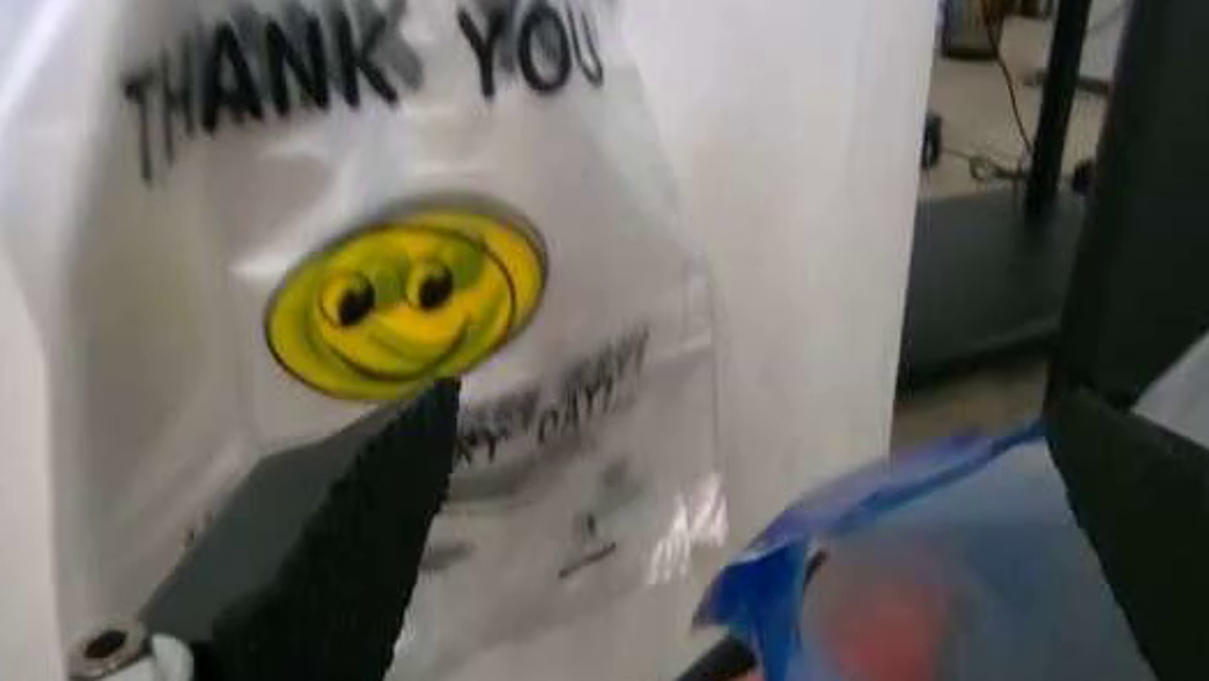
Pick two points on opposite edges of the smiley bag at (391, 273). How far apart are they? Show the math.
Actual span: about 29.2 cm
Opposite edges: (17, 273), (702, 273)
Span in pixels = 702 - 17 = 685 px
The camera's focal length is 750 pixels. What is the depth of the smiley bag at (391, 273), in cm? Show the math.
Depth = focal length * actual span / span in pixels = 750 * 29.2 / 685 = 32.0 cm
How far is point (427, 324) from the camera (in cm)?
35.2
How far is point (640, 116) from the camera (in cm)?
39.3
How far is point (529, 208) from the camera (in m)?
0.35
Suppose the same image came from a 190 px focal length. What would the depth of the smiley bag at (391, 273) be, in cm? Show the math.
Depth = focal length * actual span / span in pixels = 190 * 29.2 / 685 = 8.1 cm
